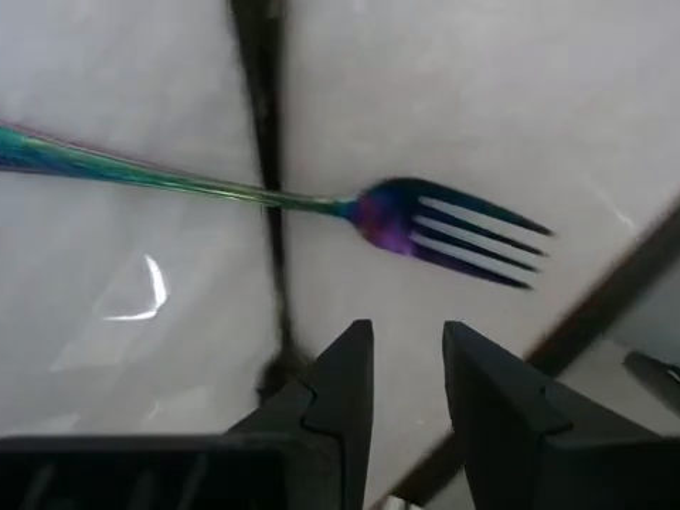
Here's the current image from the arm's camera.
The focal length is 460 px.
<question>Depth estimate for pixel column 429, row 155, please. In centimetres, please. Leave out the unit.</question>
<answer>13.3</answer>
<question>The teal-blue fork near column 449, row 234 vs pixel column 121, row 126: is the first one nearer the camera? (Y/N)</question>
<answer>N</answer>
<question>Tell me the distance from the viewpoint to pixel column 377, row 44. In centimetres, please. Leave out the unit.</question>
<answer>11.9</answer>
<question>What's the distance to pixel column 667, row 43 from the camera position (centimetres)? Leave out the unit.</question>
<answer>12.5</answer>
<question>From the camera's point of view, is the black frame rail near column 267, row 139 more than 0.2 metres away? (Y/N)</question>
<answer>N</answer>
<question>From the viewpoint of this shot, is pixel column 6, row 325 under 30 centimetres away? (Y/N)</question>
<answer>Y</answer>
